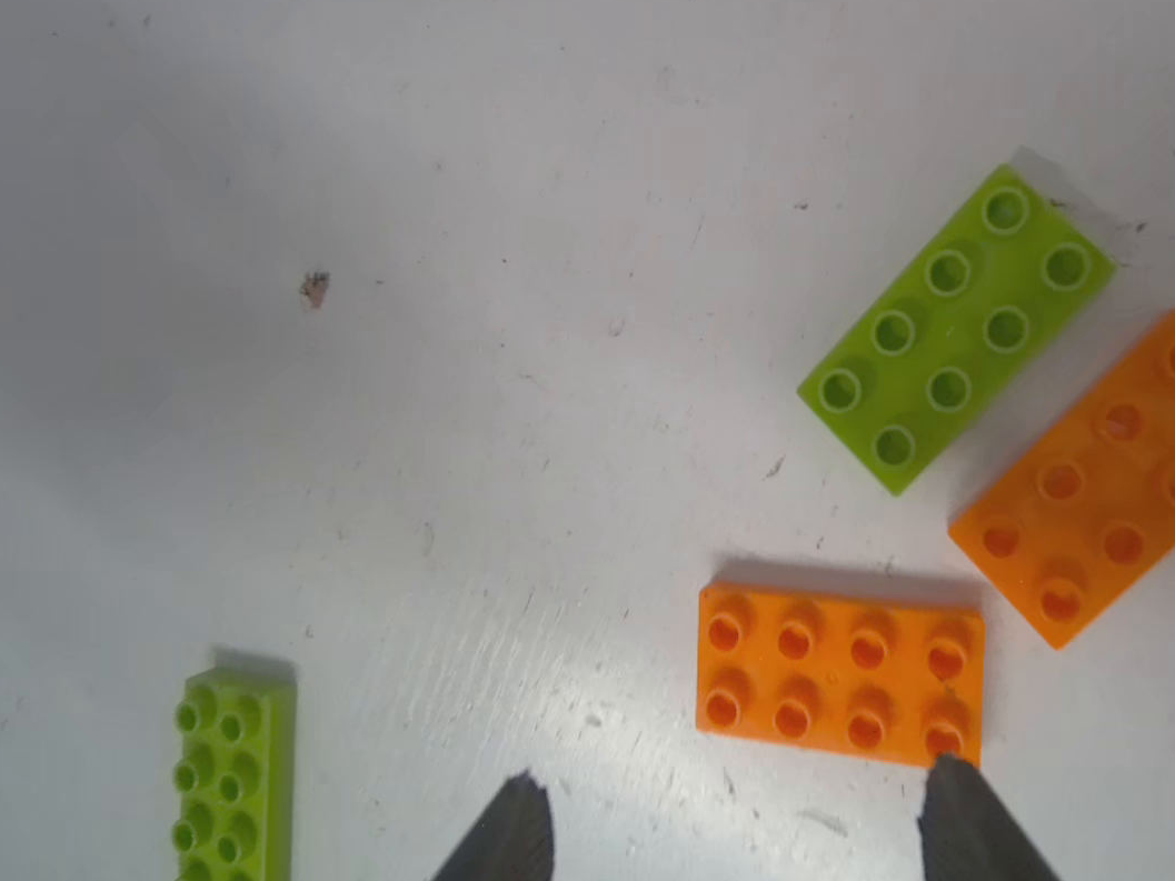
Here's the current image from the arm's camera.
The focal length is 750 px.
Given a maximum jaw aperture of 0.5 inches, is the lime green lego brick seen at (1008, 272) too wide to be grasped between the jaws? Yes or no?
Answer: yes
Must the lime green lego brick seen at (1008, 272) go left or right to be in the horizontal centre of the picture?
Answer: left
